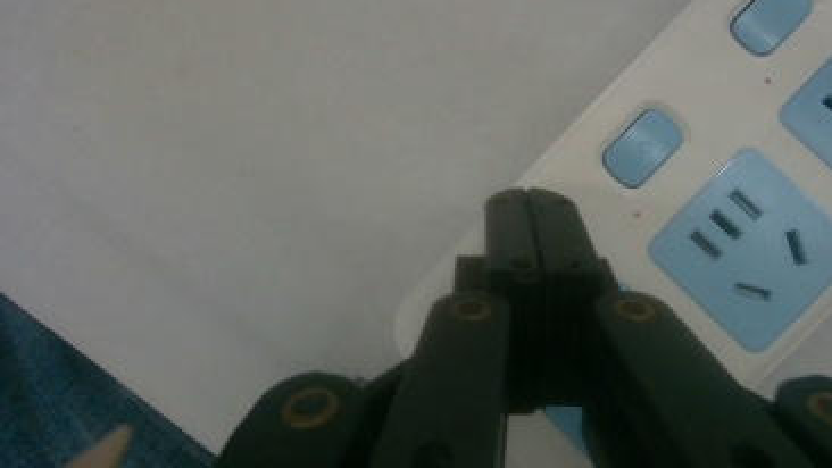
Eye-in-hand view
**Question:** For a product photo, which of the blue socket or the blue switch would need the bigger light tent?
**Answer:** the blue socket

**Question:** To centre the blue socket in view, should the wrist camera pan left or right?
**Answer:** right

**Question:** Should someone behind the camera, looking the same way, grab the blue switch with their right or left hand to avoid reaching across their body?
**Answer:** right

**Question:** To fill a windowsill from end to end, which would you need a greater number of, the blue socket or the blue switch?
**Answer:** the blue switch

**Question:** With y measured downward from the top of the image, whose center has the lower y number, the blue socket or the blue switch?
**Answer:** the blue switch

